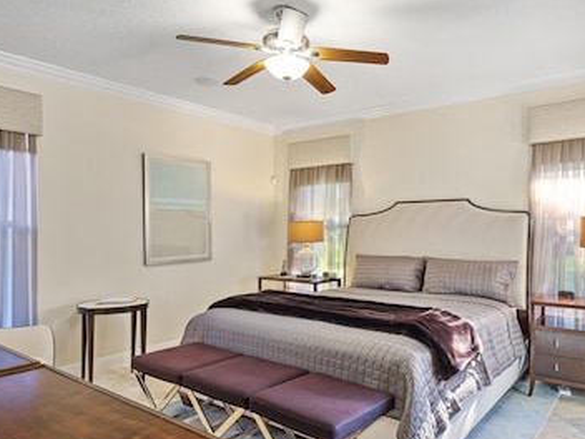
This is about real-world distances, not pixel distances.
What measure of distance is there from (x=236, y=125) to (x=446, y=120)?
241cm

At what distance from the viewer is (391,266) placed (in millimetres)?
4156

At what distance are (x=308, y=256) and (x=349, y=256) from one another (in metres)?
0.65

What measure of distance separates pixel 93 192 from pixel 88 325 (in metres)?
1.15

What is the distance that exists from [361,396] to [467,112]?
3113 mm

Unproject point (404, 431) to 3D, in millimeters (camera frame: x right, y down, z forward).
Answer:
(520, 969, 1958)

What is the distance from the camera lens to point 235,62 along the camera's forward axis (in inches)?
145

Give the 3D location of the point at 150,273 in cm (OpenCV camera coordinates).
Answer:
(-133, 54, 462)

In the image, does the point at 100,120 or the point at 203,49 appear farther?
the point at 100,120

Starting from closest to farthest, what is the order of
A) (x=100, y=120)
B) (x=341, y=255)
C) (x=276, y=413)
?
(x=276, y=413) → (x=100, y=120) → (x=341, y=255)

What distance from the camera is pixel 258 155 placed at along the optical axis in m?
5.65

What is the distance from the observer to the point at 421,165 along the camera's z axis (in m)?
4.44

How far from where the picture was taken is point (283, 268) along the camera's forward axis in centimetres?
558

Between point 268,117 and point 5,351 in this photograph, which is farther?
point 268,117

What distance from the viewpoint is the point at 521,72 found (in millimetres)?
3515

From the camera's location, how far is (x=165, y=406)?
3.11 metres

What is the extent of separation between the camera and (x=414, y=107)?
4478mm

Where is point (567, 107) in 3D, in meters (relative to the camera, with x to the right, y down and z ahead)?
(2.28, -0.93, 3.42)

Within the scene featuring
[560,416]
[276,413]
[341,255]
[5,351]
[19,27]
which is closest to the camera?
[5,351]

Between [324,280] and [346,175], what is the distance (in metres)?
1.21

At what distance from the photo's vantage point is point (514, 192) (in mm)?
3799

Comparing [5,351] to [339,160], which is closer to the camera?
[5,351]

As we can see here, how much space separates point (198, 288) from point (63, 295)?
130 cm
